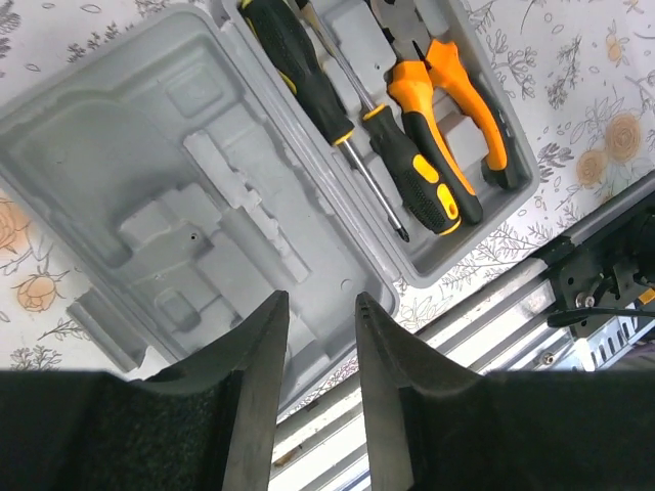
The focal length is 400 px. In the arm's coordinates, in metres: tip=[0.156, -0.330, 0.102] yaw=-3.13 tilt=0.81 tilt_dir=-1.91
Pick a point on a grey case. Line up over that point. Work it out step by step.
Grey case: pixel (169, 159)
Where the gripper would land: (274, 266)
Error right in the image ~ -0.052 m
Error up in the image ~ 0.058 m
Image right, in the arm's axes = (cos(yaw), sin(yaw)) = (cos(-3.13), sin(-3.13)) = (-1.000, -0.012)
Image up, in the arm's axes = (-sin(yaw), cos(yaw)) = (0.012, -1.000)
Move = error right * image right + error up * image up = -0.052 * (-1.000, -0.012) + 0.058 * (0.012, -1.000) = (0.053, -0.057) m
Target = tip + move = (0.156, -0.330) + (0.053, -0.057) = (0.209, -0.387) m
Length of the move = sqrt(0.053**2 + (-0.057)**2) = 0.078 m
Lined up before the move (within 0.02 m)? 0.078 >= 0.02, so no
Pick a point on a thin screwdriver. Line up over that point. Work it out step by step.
Thin screwdriver: pixel (276, 26)
Where the gripper would land: (274, 266)
Error right in the image ~ -0.001 m
Error up in the image ~ 0.121 m
Image right, in the arm's axes = (cos(yaw), sin(yaw)) = (cos(-3.13), sin(-3.13)) = (-1.000, -0.012)
Image up, in the arm's axes = (-sin(yaw), cos(yaw)) = (0.012, -1.000)
Move = error right * image right + error up * image up = -0.001 * (-1.000, -0.012) + 0.121 * (0.012, -1.000) = (0.002, -0.121) m
Target = tip + move = (0.156, -0.330) + (0.002, -0.121) = (0.158, -0.451) m
Length of the move = sqrt(0.002**2 + (-0.121)**2) = 0.121 m
Lined up before the move (within 0.02 m)? 0.121 >= 0.02, so no
